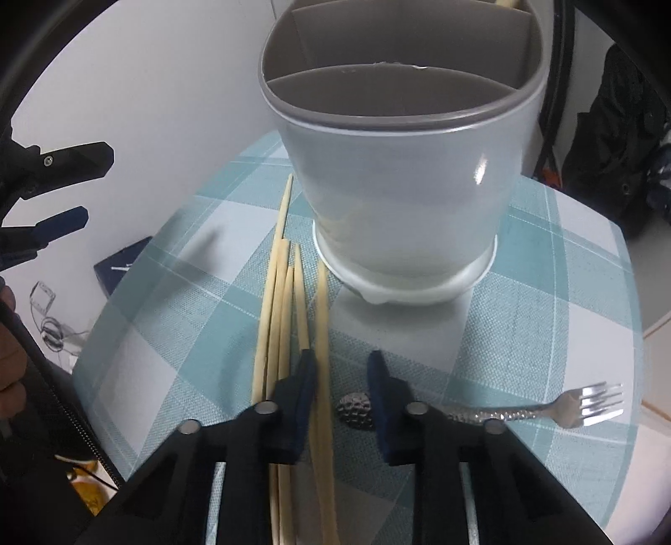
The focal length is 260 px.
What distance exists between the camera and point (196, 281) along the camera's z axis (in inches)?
6.48

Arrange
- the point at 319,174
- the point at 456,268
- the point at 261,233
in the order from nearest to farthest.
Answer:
the point at 319,174 < the point at 456,268 < the point at 261,233

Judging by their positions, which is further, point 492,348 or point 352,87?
point 492,348

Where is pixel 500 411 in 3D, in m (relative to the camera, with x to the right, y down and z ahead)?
(0.076, 0.058, 0.098)

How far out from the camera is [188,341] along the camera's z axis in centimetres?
14.1

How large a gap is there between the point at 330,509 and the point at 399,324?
0.328ft

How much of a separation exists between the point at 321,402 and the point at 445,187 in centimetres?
10.3

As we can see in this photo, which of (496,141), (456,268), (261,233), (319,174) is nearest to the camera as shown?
(496,141)

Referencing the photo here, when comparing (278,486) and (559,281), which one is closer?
(278,486)

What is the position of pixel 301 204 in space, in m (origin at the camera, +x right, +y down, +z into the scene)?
(-0.031, -0.066, 0.188)

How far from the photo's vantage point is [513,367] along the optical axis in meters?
0.109

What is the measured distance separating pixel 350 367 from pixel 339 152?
0.315ft

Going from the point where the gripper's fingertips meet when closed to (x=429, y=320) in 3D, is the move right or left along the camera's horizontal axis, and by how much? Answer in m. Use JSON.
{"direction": "right", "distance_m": 0.044}

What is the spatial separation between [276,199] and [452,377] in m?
0.179

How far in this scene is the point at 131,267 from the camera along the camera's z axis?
188mm

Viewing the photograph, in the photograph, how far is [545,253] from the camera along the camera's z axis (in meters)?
0.139

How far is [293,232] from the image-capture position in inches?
6.83

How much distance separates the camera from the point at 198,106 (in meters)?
0.642

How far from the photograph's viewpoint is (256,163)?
0.773ft

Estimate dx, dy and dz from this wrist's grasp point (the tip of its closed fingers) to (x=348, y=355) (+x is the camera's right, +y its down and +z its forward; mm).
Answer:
(2, -4, -3)

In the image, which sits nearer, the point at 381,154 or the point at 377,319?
the point at 381,154

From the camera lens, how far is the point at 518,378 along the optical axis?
105 mm

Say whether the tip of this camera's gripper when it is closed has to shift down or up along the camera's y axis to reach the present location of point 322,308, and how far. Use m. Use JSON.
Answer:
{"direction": "up", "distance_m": 0.027}

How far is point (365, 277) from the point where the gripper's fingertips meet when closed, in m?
0.044

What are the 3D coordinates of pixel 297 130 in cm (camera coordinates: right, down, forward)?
(-1.4, -4.9, 6.7)

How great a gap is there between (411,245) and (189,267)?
0.164 metres
